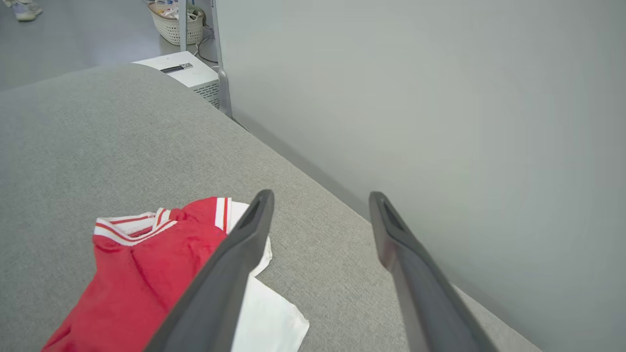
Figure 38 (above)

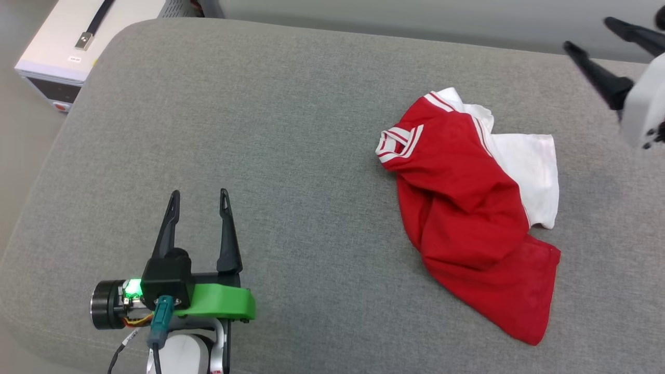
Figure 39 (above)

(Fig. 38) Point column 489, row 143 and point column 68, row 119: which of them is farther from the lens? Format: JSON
{"value": "point column 68, row 119"}

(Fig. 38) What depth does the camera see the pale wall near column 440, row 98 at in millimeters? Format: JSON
{"value_mm": 344}

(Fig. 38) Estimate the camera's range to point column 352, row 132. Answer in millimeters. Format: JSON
{"value_mm": 504}

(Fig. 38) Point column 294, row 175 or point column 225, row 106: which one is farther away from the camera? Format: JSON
{"value": "point column 225, row 106"}

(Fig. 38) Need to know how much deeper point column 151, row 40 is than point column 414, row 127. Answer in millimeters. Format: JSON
{"value_mm": 984}

